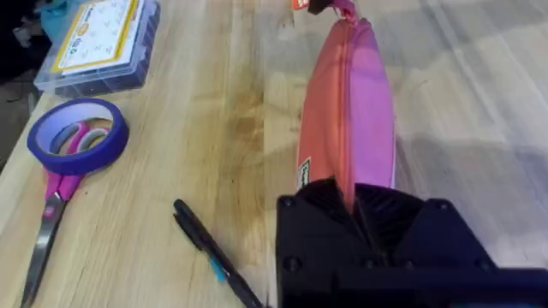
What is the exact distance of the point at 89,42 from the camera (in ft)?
1.387

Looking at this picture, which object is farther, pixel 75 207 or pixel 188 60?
pixel 188 60

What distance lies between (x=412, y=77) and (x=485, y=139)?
102mm

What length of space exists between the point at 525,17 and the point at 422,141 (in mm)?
230

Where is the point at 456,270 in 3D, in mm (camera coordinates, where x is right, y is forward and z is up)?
(54, 91, -33)

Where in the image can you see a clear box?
(98, 47)

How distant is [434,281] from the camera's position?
0.088 metres

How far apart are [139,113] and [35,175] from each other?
0.442ft

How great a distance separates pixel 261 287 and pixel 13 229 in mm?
270

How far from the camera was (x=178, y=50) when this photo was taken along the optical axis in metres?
0.445

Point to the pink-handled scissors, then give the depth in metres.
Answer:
(49,217), 0.315 metres

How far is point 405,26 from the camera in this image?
39.7cm

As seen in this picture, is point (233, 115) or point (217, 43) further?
point (217, 43)

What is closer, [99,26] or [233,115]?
[233,115]

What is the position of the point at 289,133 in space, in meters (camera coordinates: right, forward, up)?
(0.019, 0.333, 0.025)

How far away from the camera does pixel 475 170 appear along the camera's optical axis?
280 mm

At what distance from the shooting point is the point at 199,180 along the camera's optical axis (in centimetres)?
32.0

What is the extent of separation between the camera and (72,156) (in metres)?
0.323

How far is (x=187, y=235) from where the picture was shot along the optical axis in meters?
0.282
